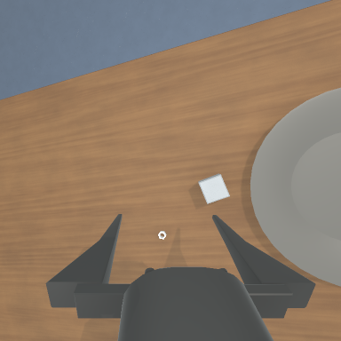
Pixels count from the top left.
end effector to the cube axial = 5.0 cm
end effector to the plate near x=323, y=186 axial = 4.3 cm
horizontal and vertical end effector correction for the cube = right 5.9 cm, up 0.4 cm
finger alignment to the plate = right 18.1 cm, up 0.9 cm
